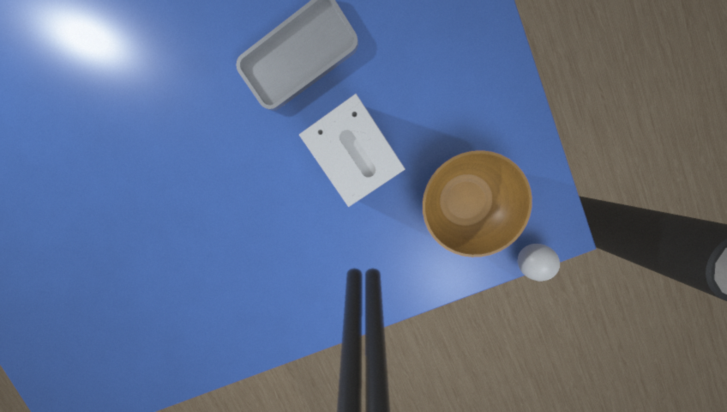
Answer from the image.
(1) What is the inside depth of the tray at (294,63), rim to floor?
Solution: 0.8 centimeters.
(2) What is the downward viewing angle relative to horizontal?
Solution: 81°.
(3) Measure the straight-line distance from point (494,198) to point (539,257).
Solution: 8.2 centimeters.
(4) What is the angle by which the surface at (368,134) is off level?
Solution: 0°.
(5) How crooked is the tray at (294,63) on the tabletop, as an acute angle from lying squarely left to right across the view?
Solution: 34°.
